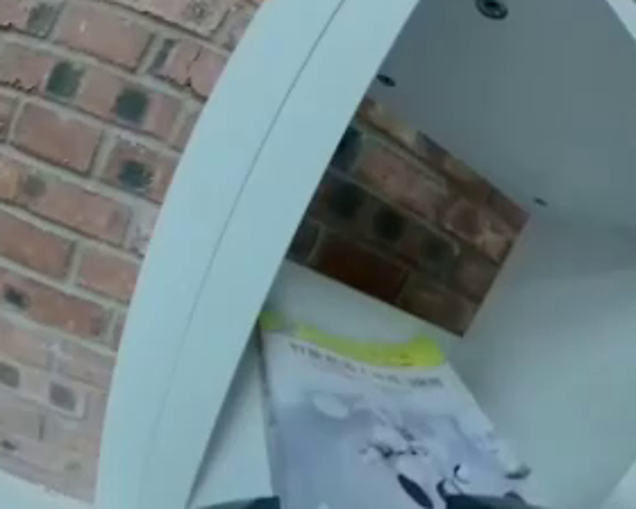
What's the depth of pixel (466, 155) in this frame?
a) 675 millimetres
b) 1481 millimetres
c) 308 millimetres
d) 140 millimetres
c)

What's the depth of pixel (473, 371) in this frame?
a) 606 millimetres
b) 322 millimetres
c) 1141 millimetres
b)

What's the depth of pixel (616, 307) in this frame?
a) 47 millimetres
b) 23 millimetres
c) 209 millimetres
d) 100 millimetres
c)

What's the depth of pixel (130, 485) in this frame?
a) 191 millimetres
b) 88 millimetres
b)

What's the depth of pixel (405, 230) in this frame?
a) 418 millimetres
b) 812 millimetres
a)

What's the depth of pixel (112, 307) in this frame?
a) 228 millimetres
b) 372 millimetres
b)

